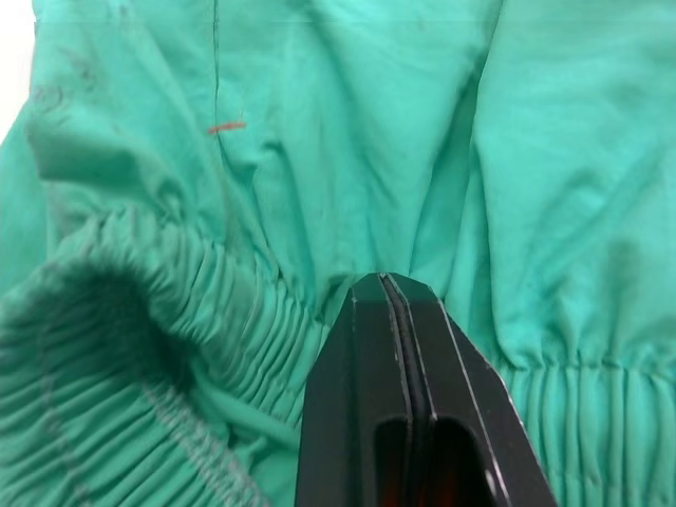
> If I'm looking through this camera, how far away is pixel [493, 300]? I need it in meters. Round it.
approximately 0.09 m
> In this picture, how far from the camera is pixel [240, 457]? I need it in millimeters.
approximately 82 mm
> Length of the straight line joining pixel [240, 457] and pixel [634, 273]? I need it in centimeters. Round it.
approximately 9 cm
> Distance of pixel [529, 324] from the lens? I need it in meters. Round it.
approximately 0.09 m
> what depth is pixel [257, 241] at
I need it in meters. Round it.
approximately 0.10 m
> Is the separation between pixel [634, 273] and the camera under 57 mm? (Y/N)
N
